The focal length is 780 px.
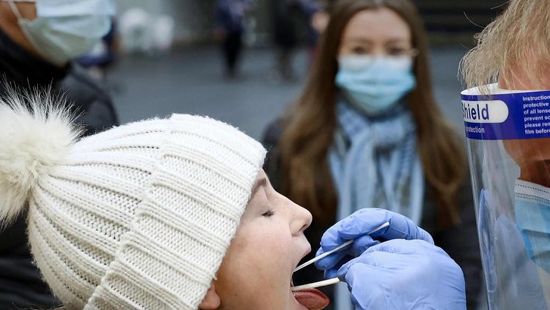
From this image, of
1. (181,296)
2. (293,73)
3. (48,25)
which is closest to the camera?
(181,296)

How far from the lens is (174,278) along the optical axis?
1.43 meters

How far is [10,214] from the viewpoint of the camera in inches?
59.3

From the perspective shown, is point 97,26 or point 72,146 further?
point 97,26

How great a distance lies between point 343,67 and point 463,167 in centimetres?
59

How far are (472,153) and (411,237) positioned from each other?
31 centimetres

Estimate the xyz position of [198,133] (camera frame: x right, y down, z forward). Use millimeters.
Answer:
(-149, -41, 1534)

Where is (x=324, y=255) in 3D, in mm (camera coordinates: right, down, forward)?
(111, 224, 1715)

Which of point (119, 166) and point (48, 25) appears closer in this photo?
point (119, 166)

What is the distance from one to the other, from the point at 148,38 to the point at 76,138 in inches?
658

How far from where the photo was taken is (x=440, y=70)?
13.4m

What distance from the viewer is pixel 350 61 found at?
2.96 m

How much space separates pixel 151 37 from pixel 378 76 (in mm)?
15612

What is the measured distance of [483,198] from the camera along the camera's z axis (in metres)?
1.59

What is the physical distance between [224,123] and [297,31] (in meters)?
13.2

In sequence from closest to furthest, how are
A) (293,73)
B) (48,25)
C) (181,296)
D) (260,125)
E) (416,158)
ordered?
(181,296) < (48,25) < (416,158) < (260,125) < (293,73)

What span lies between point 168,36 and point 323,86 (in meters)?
15.5

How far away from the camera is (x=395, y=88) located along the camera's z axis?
293 cm

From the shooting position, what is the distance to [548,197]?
1448mm

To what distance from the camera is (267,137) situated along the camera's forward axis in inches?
118

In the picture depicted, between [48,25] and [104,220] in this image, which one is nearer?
[104,220]

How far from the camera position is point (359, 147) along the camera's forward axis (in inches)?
112

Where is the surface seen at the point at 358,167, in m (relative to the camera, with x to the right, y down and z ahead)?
(0.30, 0.04, 2.80)
